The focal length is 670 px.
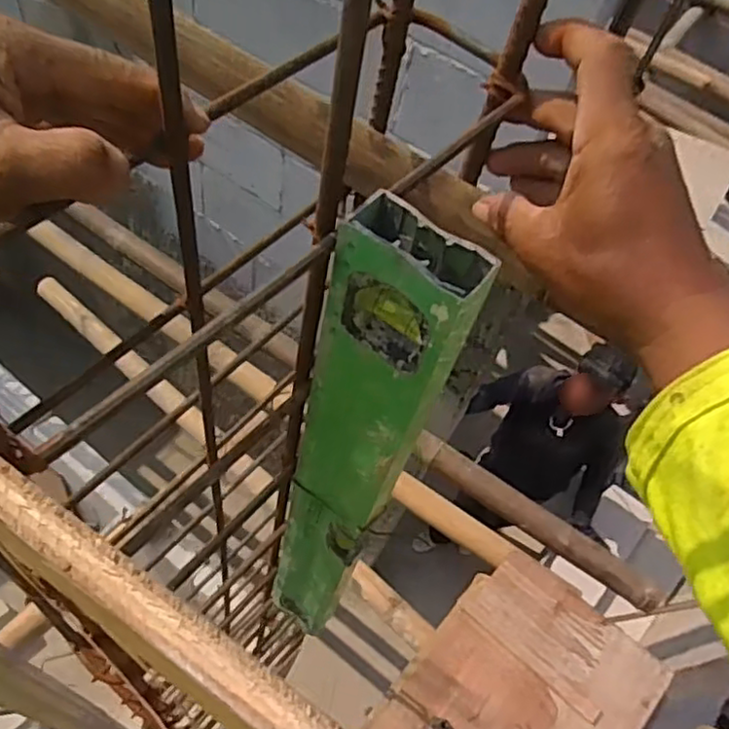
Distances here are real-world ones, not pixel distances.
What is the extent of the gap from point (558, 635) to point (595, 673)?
0.096m

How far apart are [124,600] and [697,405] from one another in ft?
0.797

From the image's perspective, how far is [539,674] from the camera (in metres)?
1.356

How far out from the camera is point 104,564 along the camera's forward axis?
0.484ft

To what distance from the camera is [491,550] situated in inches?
60.78

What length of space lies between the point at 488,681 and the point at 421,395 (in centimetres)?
123.0

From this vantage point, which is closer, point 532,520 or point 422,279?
point 422,279

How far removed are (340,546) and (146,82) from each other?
32.2 centimetres

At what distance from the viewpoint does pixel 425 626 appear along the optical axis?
1452 millimetres

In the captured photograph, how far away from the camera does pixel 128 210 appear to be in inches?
94.99

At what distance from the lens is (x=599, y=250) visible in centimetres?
31.9

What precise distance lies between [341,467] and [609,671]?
124.3cm

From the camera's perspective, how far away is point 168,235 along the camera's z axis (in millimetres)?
2506

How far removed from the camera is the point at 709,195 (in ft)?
8.394

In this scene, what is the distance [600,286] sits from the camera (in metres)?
0.322

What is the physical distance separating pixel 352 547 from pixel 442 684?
995mm

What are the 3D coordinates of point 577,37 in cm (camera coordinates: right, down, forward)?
(9.0, -14.0, 33.1)

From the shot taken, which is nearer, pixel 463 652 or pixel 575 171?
pixel 575 171

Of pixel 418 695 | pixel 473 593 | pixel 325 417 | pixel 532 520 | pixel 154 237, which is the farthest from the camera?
pixel 154 237

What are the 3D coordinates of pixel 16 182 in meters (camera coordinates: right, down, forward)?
(-0.129, -0.066, 0.242)

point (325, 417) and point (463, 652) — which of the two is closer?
point (325, 417)

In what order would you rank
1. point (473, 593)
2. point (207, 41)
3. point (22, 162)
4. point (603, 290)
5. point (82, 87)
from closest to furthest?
point (22, 162), point (82, 87), point (603, 290), point (207, 41), point (473, 593)

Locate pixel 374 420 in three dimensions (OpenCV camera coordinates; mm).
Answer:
(3, 30, 336)
